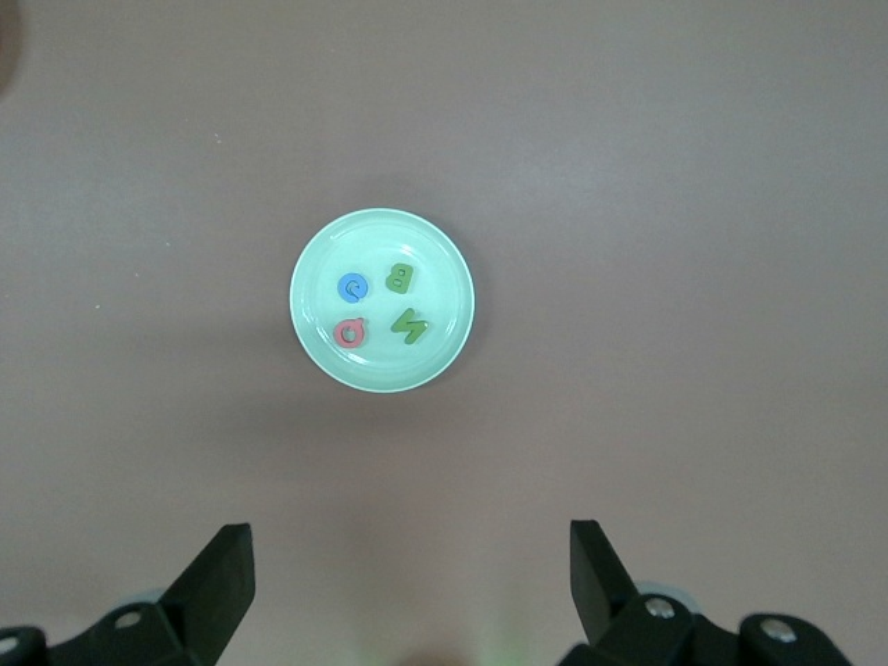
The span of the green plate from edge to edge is 20 cm.
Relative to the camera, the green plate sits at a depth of 59 cm.
